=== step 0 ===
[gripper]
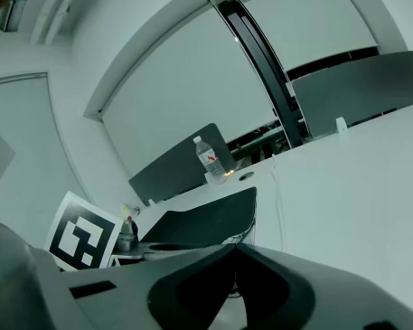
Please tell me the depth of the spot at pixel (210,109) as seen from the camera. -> 76.5 cm
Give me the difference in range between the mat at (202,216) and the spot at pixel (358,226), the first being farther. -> 30.2 cm
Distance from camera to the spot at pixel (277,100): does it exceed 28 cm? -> Yes
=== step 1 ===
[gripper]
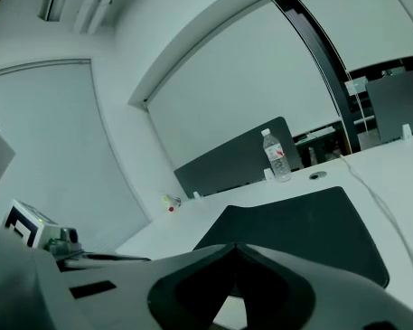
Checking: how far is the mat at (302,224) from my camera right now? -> 23.3 cm
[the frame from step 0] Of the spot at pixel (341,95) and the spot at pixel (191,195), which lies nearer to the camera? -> The spot at pixel (341,95)
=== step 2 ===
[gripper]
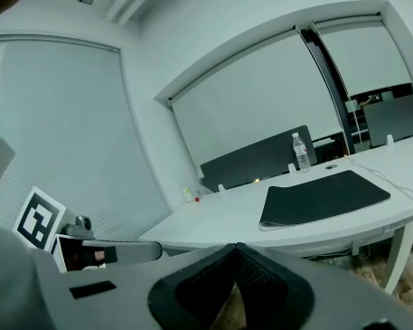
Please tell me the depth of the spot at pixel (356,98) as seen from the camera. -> 55.8 cm
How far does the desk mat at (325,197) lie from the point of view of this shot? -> 33.2 cm
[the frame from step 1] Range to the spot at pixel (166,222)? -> 77.5 cm
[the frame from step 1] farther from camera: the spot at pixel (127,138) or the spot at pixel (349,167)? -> The spot at pixel (127,138)
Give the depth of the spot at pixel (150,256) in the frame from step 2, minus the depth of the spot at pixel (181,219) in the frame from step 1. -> -55.6 cm
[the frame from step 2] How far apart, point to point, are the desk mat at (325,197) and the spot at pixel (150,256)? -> 49.0 cm
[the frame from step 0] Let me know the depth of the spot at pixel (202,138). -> 62.1 cm
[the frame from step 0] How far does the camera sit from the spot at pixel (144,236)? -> 50.8 cm
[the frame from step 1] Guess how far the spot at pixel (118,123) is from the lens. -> 106.0 cm
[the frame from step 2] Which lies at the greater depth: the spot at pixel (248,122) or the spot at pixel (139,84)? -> The spot at pixel (139,84)
